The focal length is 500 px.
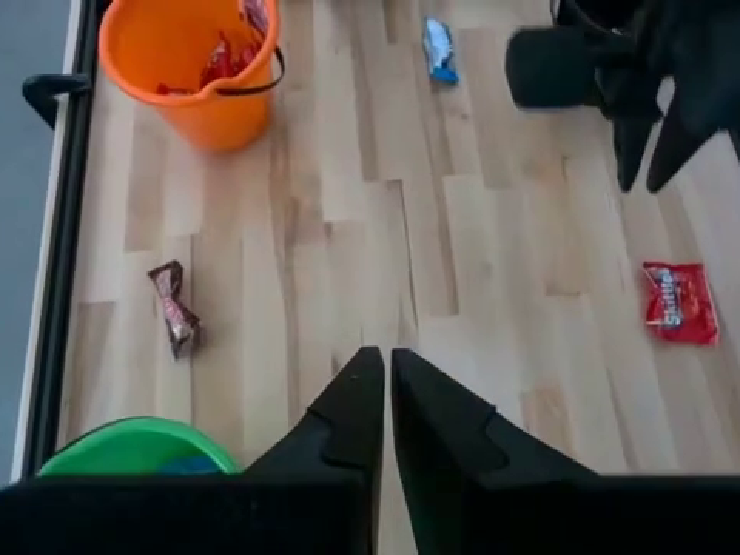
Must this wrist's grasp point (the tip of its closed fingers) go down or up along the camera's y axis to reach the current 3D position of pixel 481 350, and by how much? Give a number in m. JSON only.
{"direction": "down", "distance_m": 0.051}

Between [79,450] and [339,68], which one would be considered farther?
[339,68]

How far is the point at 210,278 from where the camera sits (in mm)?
514

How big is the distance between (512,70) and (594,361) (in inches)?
12.56

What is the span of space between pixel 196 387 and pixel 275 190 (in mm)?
224

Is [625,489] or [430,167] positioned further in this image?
[430,167]

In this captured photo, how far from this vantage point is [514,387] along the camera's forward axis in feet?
1.58

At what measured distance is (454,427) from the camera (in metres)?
0.07

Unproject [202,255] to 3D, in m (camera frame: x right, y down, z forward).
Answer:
(-0.179, -0.024, 0.522)

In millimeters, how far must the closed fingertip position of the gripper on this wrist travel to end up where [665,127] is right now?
295

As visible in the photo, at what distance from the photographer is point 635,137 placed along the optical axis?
303mm

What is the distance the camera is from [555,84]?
10.69 inches

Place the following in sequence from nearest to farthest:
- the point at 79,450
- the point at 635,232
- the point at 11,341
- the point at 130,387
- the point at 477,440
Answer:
the point at 477,440 < the point at 79,450 < the point at 130,387 < the point at 635,232 < the point at 11,341

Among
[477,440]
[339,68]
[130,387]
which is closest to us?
[477,440]

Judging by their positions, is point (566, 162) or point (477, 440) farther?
point (566, 162)

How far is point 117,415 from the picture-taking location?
47.1 cm

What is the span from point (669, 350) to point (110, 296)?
0.56 m

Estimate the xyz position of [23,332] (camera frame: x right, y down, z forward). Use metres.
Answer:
(-0.963, 0.152, 1.322)

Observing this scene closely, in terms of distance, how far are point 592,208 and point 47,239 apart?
1.906 feet

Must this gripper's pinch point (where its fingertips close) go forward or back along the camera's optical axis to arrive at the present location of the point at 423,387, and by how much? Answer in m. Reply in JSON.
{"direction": "back", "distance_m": 0.025}

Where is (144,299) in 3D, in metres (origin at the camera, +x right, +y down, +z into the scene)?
(-0.236, 0.023, 0.507)

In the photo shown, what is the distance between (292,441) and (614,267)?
0.52 m

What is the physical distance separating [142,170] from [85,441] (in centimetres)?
32.5

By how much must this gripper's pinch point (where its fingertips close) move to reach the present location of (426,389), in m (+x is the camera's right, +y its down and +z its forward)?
(0.006, -0.001, -0.025)

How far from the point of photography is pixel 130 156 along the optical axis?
0.56m

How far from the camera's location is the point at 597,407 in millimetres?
475

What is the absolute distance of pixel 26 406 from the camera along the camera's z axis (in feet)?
1.51
